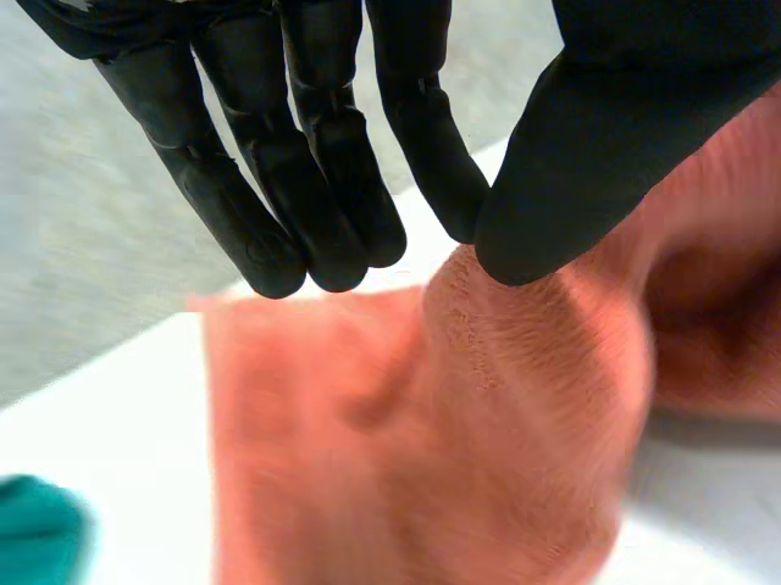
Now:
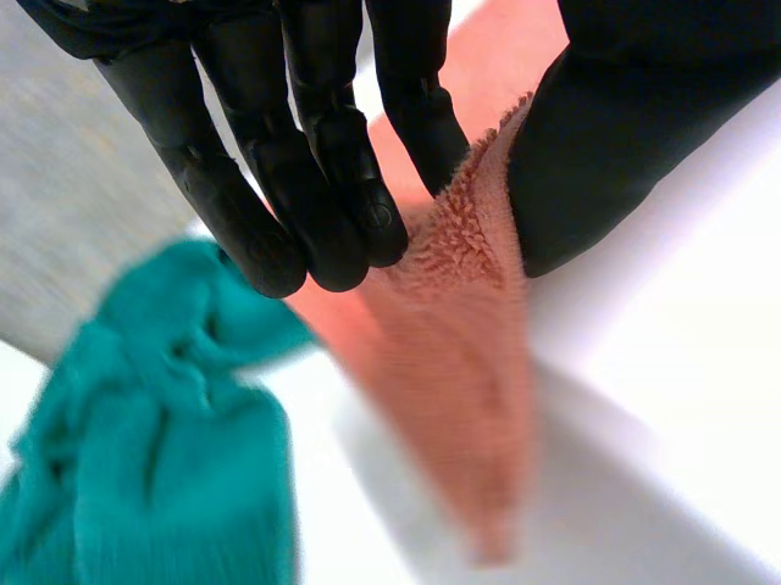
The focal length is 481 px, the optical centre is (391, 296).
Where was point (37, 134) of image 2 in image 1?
out of view
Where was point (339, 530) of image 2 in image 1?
out of view
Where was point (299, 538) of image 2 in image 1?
out of view
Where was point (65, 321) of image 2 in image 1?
out of view
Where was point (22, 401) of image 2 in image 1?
out of view
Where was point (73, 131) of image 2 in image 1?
out of view
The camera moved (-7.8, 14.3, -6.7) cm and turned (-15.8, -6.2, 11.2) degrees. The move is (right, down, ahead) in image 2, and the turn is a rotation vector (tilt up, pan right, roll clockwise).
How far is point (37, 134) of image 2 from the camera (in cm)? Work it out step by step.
In image 1: out of view, so can't triangulate
Depth ≈ 53.8 cm
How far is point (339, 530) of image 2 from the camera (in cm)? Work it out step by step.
In image 1: out of view, so can't triangulate
Depth ≈ 21.6 cm
